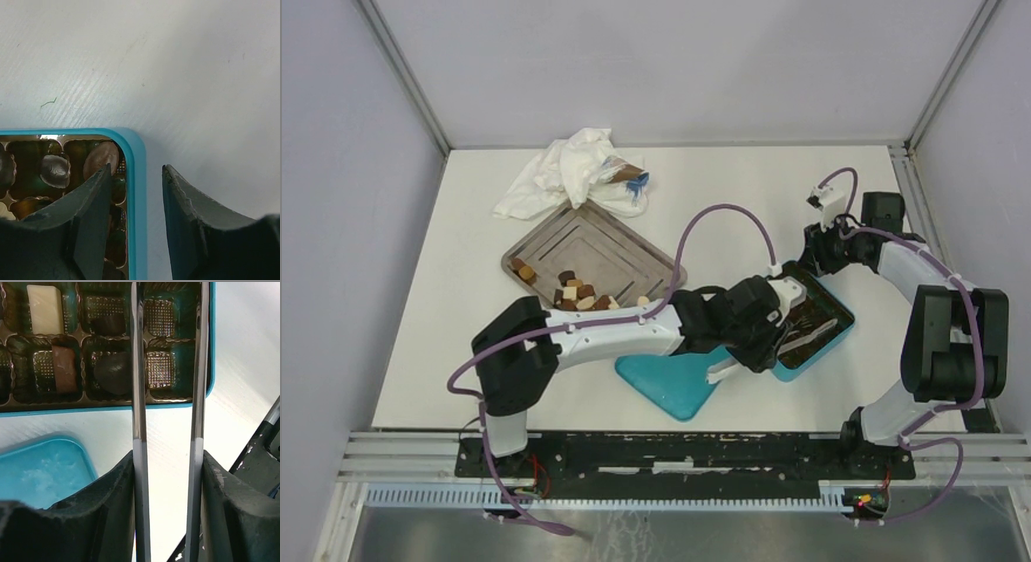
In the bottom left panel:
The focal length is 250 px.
Depth-wise, of the point at (135, 490) and the point at (244, 381), the nearer is the point at (135, 490).
Looking at the point at (154, 495) and the point at (77, 352), what sits nearer the lens is the point at (77, 352).
The point at (74, 464) is at a depth of 22.6 centimeters.
The point at (180, 507) lies at roughly 25.5 centimeters from the camera.
The segment joining the point at (245, 363) and the point at (154, 495) has a length of 15.9 centimeters.
